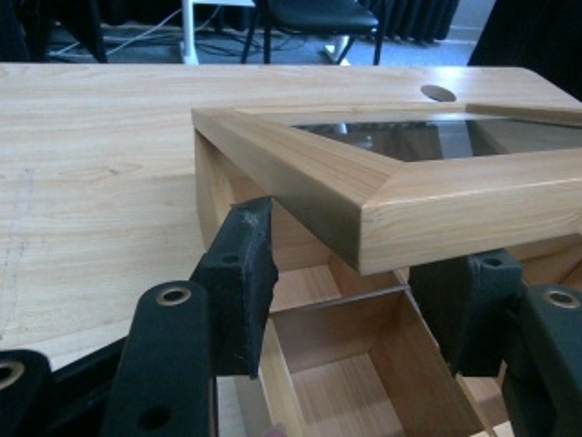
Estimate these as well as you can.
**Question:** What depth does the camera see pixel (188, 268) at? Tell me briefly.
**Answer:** Roughly 10.8 inches.

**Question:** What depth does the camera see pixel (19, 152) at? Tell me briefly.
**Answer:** Roughly 13.1 inches.

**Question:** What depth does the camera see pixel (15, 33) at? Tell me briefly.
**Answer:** Roughly 48.6 inches.

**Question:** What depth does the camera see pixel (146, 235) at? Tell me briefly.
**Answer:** Roughly 11.4 inches.

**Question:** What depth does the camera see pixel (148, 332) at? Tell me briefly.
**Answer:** Roughly 2.5 inches.

